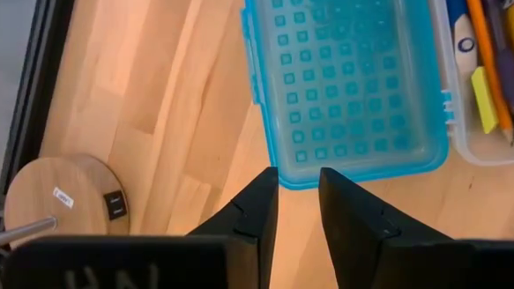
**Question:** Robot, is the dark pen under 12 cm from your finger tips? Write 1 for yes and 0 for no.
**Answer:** 0

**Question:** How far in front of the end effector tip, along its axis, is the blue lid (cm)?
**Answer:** 15.5 cm

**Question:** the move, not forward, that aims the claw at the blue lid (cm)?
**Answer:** 5.1 cm right and 2.3 cm up

